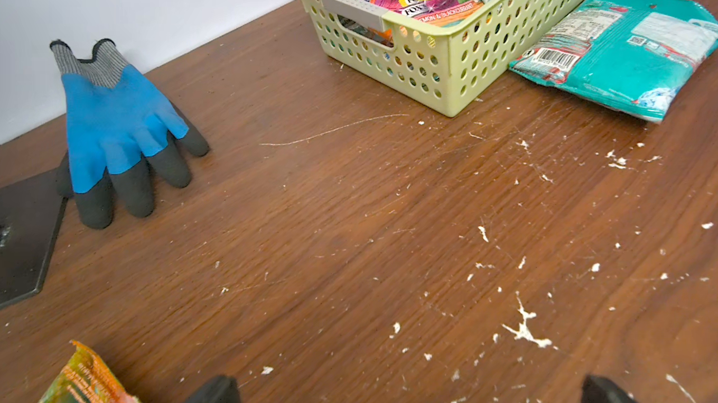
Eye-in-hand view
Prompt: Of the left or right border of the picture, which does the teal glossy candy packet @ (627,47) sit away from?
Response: Left

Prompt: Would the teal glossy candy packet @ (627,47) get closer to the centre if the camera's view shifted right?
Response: Yes

